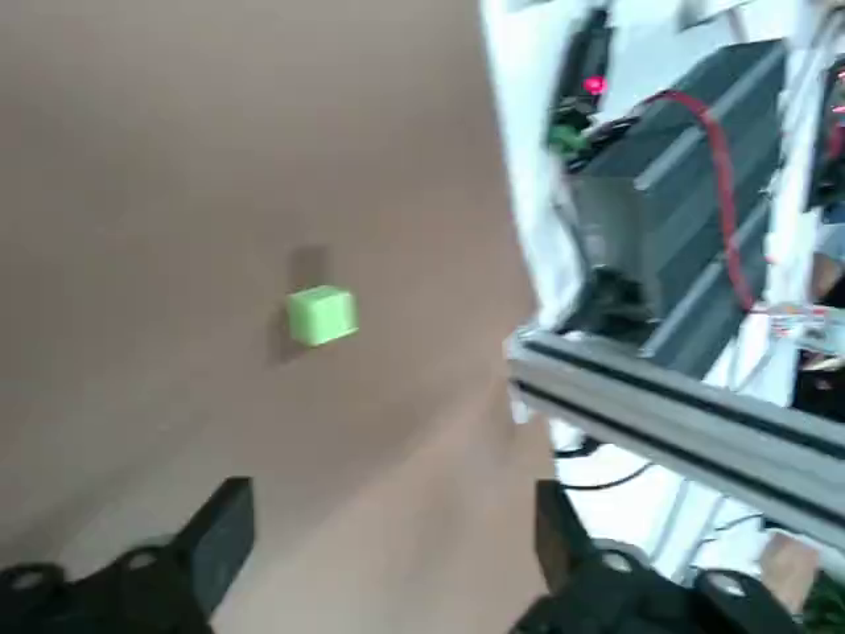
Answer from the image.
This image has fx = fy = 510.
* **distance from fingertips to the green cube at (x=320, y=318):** 9.2 cm
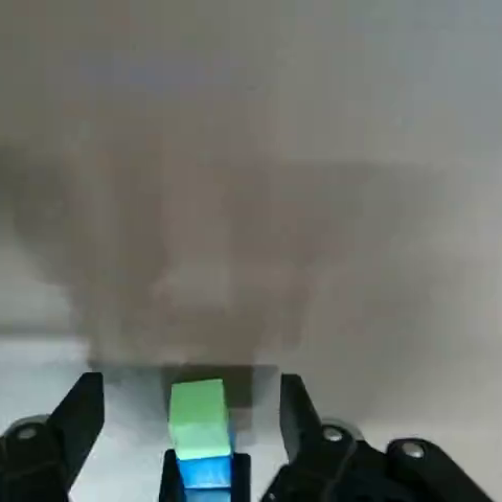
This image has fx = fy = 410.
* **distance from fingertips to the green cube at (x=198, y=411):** 2.6 cm
